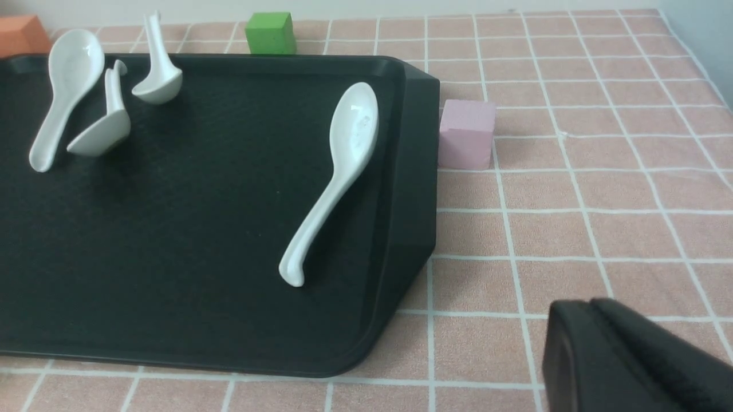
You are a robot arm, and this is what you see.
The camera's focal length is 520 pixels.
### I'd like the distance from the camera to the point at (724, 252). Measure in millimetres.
289

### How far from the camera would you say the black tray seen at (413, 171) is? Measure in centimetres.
30.4

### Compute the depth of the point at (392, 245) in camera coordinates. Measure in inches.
10.4

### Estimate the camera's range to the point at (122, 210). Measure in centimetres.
34.1

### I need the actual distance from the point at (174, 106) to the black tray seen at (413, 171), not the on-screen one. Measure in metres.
0.230

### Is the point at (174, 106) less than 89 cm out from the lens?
Yes

